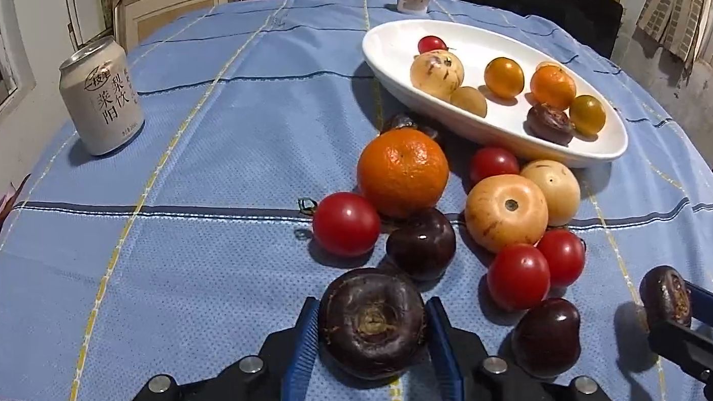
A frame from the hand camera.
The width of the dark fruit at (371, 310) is 1.5 inches.
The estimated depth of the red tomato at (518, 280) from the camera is 4.7 inches.
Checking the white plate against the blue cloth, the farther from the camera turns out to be the white plate.
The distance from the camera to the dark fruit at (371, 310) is 4.3 inches.
